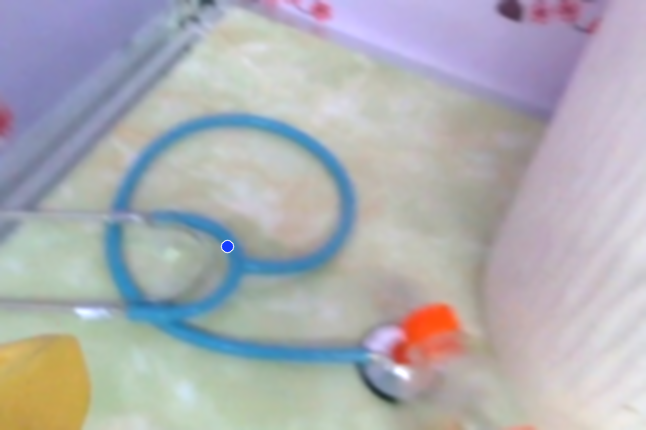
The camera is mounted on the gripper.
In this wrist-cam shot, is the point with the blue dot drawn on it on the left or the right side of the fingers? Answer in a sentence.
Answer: To bring the tool in line with the point with the blue dot drawn on it, nudge it left.
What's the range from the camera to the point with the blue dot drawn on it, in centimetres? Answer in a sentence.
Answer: The camera is separated from the point with the blue dot drawn on it by 35.4cm.
